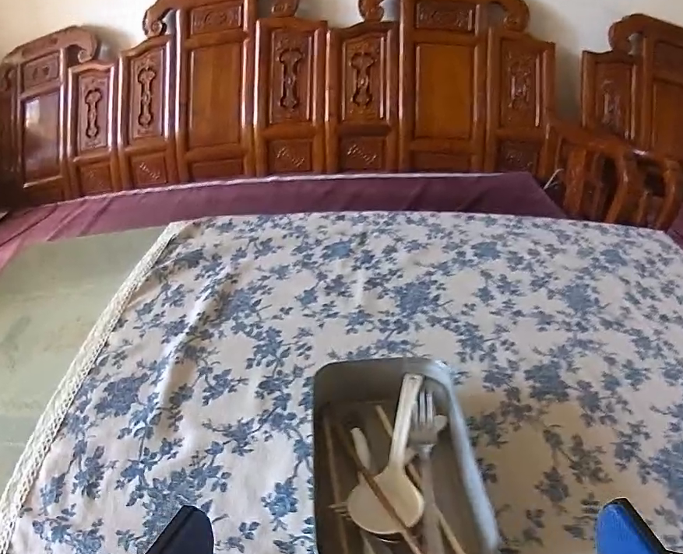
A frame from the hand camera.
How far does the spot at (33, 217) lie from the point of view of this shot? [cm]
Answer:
around 140.7 centimetres
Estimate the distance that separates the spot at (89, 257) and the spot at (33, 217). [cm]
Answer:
around 88.4 centimetres
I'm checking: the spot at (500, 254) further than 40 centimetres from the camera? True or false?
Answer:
true
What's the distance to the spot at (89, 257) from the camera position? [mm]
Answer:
around 794 millimetres
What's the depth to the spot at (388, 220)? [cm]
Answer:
around 83.4 centimetres
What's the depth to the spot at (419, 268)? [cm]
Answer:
around 68.2 centimetres
